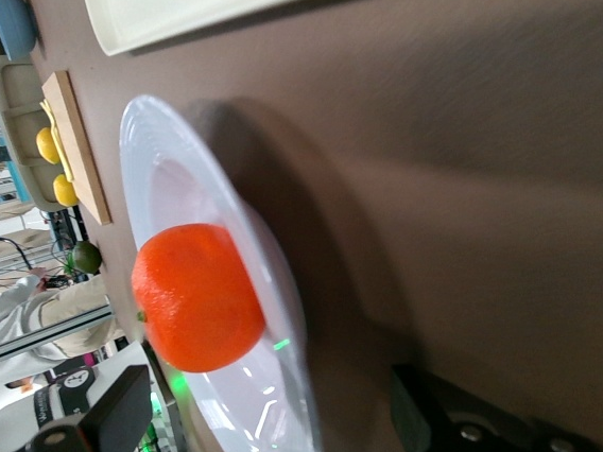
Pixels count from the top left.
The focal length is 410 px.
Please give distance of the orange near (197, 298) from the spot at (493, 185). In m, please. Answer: 0.131
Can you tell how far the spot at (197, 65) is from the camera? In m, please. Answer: 0.206
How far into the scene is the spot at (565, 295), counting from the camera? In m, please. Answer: 0.088
